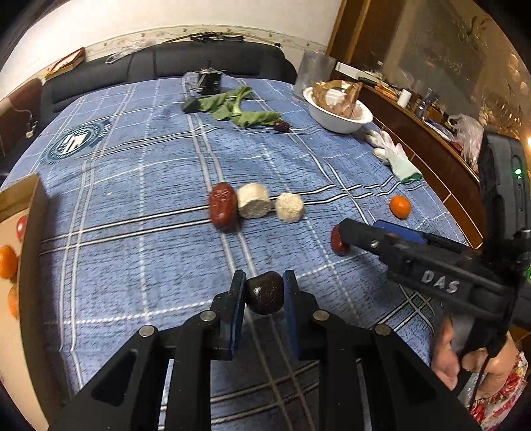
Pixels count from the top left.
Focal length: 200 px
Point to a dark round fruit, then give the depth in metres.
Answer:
column 265, row 295, 0.109 m
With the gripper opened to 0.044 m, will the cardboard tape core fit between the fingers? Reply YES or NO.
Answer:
This image doesn't seem to have a cardboard tape core in it.
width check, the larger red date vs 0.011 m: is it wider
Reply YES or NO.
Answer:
YES
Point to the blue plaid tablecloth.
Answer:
column 133, row 186
